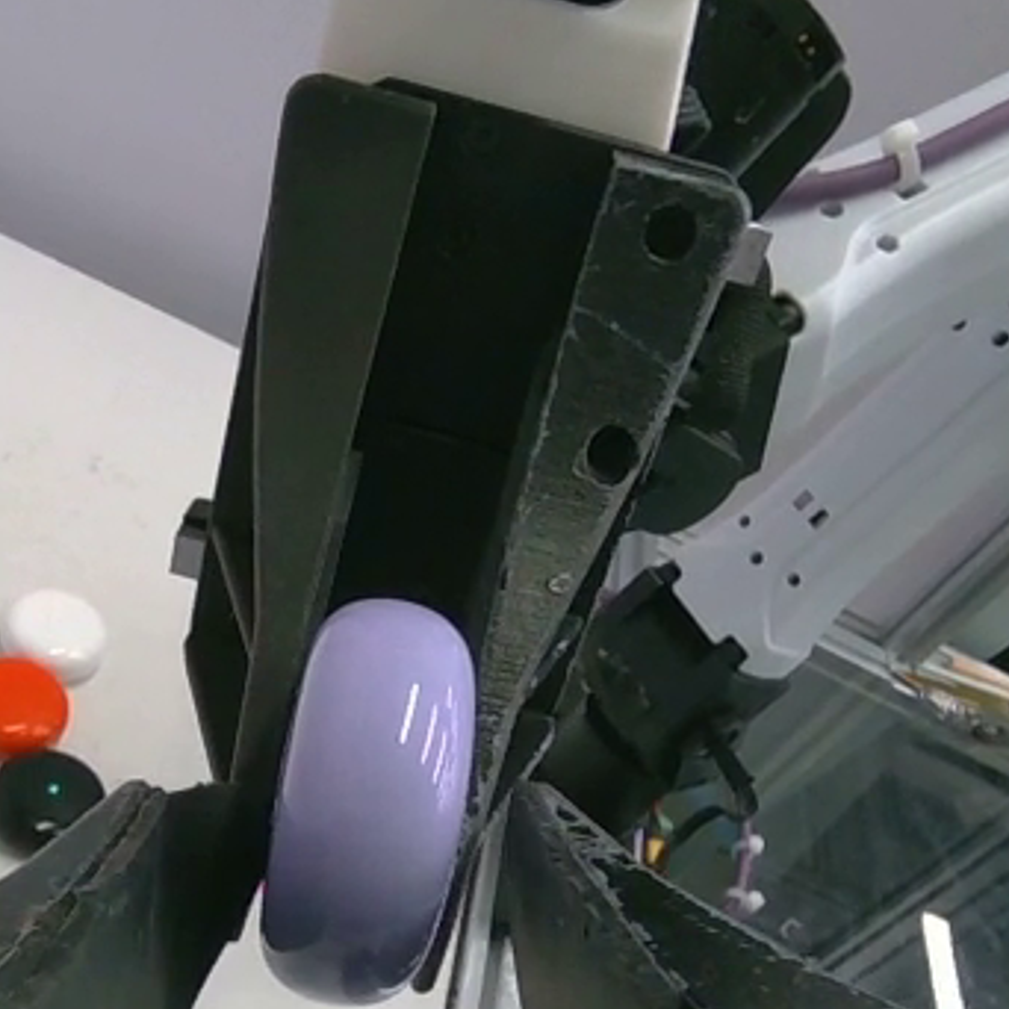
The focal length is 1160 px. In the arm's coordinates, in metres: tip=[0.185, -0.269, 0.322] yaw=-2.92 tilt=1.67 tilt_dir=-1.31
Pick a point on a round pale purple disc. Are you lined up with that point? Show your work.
Round pale purple disc: pixel (376, 768)
Spot straight below the gripper: (341, 809)
Error right in the picture ≈ -0.004 m
Error up in the picture ≈ -0.012 m (measured parallel to the ground, though from here the point appears above the landing spot)
Picture right, in the arm's axes = (cos(yaw), sin(yaw)) = (cos(-2.92), sin(-2.92)) = (-0.976, -0.220)
Picture up, in the arm's axes = (-sin(yaw), cos(yaw)) = (0.220, -0.976)
Move = error right × picture right + error up × picture up = -0.004 × (-0.976, -0.220) + (-0.012) × (0.220, -0.976) = (0.001, 0.013) m
Goal = tip + move = (0.185, -0.269) + (0.001, 0.013) = (0.186, -0.256) m
Distance to move = √(0.001² + 0.013²) = 0.013 m
Lined up (within 0.02 m)? 0.013 < 0.02, so yes
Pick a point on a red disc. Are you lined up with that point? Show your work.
Red disc: pixel (7, 703)
Spot straight below the gripper: (341, 809)
Error right in the picture ≈ -0.053 m
Error up in the picture ≈ 0.248 m
Picture right, in the arm's axes = (cos(yaw), sin(yaw)) = (cos(-2.92), sin(-2.92)) = (-0.976, -0.220)
Picture up, in the arm's axes = (-sin(yaw), cos(yaw)) = (0.220, -0.976)
Move = error right × picture right + error up × picture up = -0.053 × (-0.976, -0.220) + 0.248 × (0.220, -0.976) = (0.106, -0.230) m
Goal = tip + move = (0.185, -0.269) + (0.106, -0.230) = (0.291, -0.499) m
Distance to move = √(0.106² + (-0.230)²) = 0.253 m
Lined up (within 0.02 m)? 0.253 ≥ 0.02, so no
